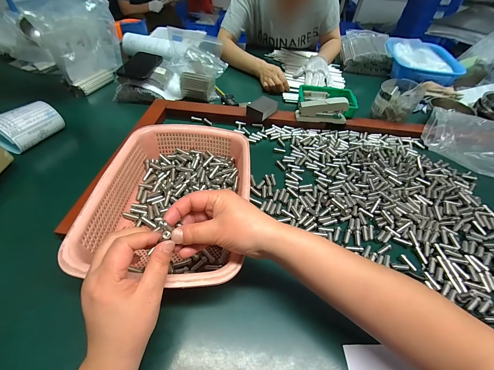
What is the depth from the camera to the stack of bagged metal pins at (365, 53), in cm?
95.7
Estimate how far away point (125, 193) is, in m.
0.331
